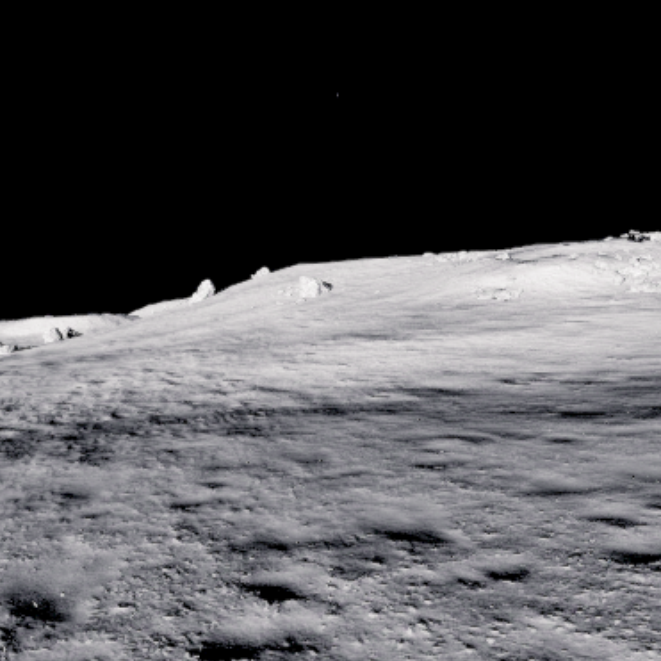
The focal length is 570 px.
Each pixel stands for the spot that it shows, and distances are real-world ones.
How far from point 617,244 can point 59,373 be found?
47.1 meters

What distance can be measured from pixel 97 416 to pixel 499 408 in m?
12.5

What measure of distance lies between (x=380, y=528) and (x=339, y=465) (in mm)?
3112

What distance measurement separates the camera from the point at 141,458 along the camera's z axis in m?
11.6

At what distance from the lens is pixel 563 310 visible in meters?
35.6

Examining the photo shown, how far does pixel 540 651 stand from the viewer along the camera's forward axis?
14.1ft

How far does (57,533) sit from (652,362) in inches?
788

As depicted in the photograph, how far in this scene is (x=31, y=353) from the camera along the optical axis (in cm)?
6247

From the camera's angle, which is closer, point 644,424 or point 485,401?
point 644,424

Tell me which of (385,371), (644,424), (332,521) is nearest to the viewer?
(332,521)

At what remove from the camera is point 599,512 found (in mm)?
7118

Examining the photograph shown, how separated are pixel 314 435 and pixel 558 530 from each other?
22.6 ft

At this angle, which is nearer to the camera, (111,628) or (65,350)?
(111,628)

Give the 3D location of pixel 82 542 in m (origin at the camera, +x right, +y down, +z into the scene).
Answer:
(-3.24, 2.79, 7.00)

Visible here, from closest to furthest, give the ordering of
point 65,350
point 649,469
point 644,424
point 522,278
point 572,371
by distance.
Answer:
1. point 649,469
2. point 644,424
3. point 572,371
4. point 522,278
5. point 65,350

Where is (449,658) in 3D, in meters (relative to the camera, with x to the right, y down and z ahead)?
(0.89, 2.51, 4.24)

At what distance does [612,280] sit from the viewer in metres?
40.5

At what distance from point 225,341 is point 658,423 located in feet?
106

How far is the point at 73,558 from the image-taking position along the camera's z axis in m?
6.50

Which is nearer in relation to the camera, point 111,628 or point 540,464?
point 111,628

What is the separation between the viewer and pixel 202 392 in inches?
854

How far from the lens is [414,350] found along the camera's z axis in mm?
28139

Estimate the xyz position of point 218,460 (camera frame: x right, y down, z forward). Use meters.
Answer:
(-2.27, 2.64, 11.02)
